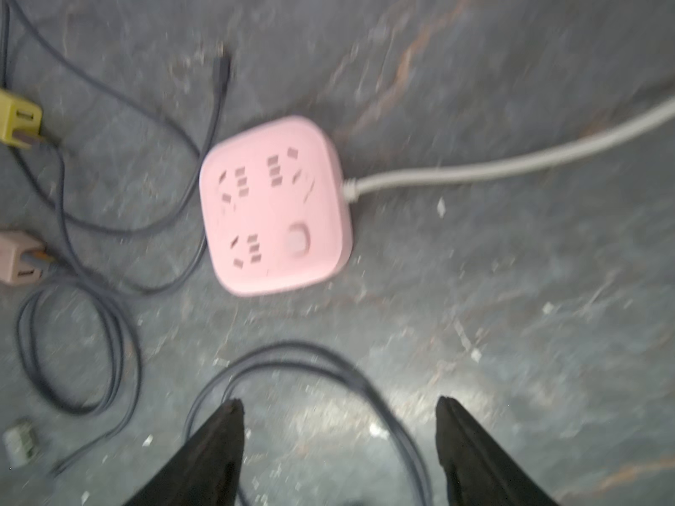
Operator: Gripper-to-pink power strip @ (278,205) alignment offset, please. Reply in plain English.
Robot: The offset is 41 mm to the left and 32 mm up.
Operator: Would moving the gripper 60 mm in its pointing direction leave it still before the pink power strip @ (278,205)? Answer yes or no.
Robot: yes
